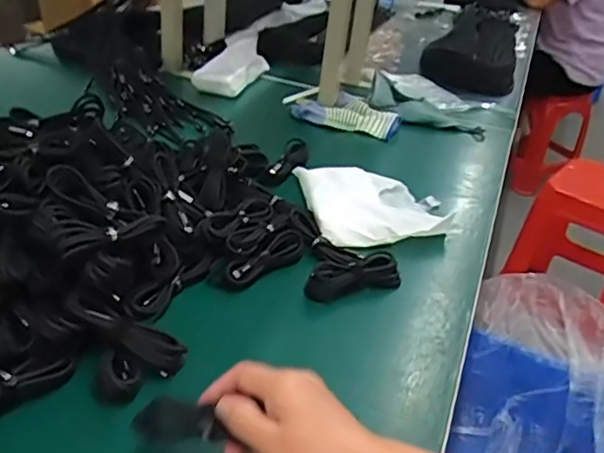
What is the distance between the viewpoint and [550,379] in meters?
1.428

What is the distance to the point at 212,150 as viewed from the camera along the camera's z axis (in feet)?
2.382

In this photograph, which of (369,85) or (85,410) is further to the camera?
(369,85)

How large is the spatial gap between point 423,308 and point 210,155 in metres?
0.313

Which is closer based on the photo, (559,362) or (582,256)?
(559,362)

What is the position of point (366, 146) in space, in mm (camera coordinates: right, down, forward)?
(113, -141, 1045)

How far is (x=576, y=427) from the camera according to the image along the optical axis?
1408mm

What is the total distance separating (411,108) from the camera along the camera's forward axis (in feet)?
3.693

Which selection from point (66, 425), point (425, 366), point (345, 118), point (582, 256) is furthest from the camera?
point (582, 256)

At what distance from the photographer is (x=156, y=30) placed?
1.179m

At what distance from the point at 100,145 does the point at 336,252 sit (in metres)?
0.285

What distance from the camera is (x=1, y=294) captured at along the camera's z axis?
0.492m

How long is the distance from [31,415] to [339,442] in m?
0.253

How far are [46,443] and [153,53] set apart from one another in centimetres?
89.1

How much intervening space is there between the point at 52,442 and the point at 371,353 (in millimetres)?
304

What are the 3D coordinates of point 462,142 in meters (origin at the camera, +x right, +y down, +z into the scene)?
(0.300, -0.157, 1.113)

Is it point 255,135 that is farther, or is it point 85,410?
point 255,135

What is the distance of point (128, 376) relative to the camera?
1.627ft

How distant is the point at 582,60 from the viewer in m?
2.139

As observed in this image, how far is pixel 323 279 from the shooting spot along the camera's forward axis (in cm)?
61.9

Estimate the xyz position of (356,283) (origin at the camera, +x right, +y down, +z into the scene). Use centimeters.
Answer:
(5.9, 6.1, 64.4)

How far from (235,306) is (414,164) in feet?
1.799

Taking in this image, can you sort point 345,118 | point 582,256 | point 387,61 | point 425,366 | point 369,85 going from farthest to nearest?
point 582,256 > point 387,61 > point 369,85 > point 345,118 > point 425,366
